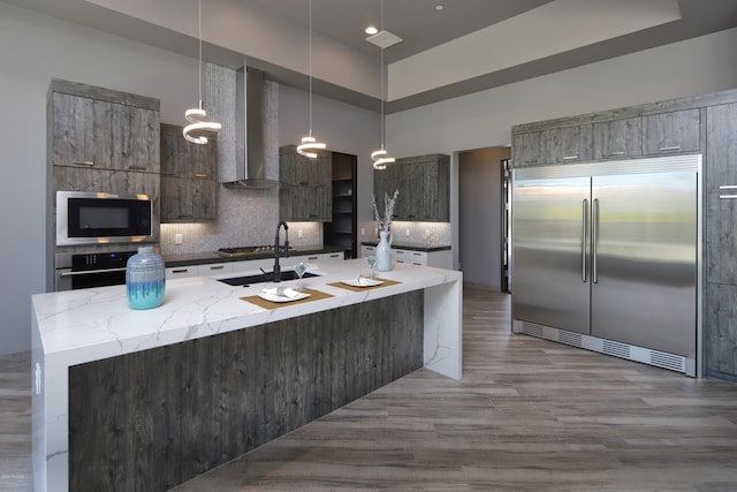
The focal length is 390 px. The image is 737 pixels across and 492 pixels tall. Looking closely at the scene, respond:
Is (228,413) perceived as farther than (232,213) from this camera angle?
No

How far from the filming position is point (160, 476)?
1983mm

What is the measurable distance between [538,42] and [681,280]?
3159mm

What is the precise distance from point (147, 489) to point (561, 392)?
291 cm

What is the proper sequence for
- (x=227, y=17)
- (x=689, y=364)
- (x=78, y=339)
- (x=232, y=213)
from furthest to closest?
(x=232, y=213)
(x=227, y=17)
(x=689, y=364)
(x=78, y=339)

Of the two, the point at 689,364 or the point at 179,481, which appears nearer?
the point at 179,481

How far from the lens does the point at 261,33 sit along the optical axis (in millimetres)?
4785

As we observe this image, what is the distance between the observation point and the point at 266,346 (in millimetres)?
2430

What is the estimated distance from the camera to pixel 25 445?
2365mm

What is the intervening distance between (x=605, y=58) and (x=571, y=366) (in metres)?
3.73

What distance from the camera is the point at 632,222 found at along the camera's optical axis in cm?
379

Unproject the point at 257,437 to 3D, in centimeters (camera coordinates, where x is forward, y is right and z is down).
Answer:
(239, -68, 117)

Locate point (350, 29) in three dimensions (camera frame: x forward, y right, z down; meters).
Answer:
(5.35, -0.24, -2.95)

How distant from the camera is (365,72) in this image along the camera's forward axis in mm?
6215

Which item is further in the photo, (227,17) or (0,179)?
(227,17)

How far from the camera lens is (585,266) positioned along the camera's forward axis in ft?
13.5

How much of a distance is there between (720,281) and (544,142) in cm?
207

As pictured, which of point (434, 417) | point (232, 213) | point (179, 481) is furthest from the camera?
point (232, 213)

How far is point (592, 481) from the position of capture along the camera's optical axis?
6.85ft

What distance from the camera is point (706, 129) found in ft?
11.1

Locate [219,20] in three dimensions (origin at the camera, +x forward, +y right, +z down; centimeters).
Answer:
(437, -166, -252)

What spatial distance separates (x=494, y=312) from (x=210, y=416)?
446 centimetres

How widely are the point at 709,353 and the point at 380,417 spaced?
9.89ft
